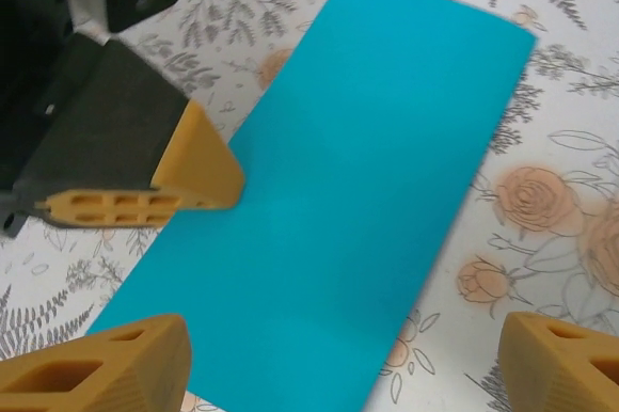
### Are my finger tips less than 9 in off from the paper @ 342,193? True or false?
True.

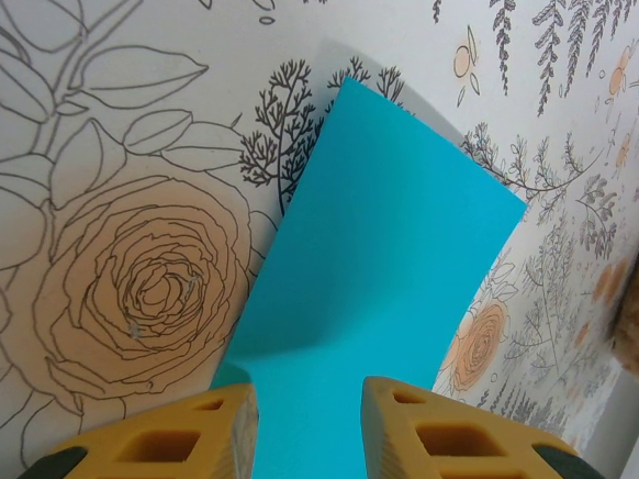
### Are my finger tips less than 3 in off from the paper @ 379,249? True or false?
True.

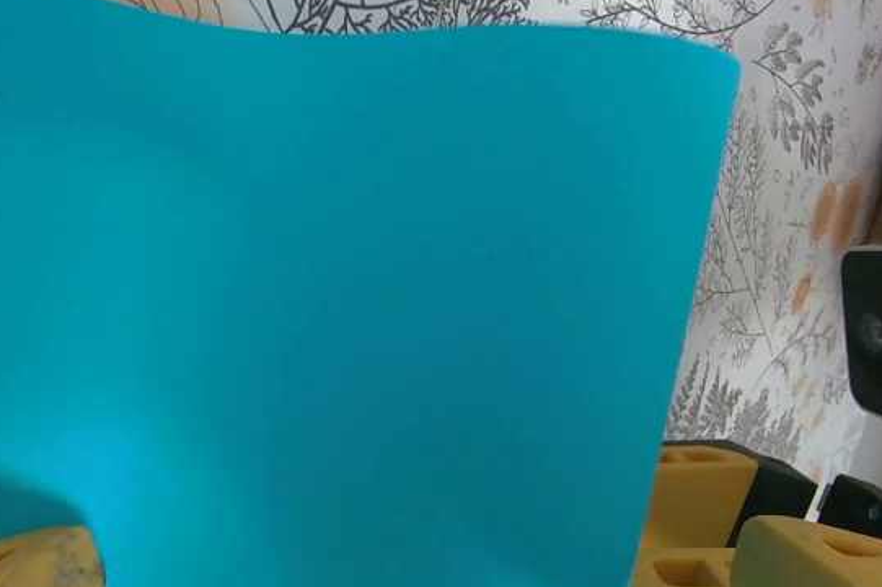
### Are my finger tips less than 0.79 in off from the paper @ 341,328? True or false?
False.

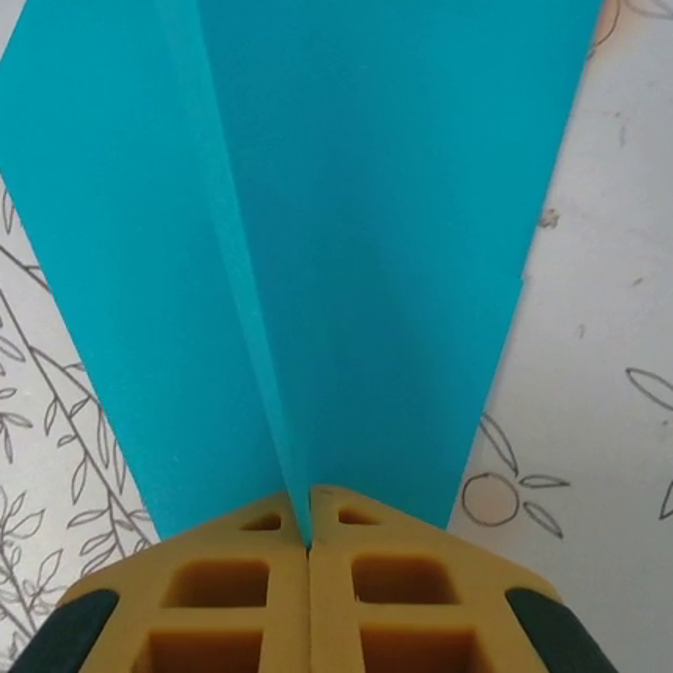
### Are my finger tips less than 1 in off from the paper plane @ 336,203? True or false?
False.

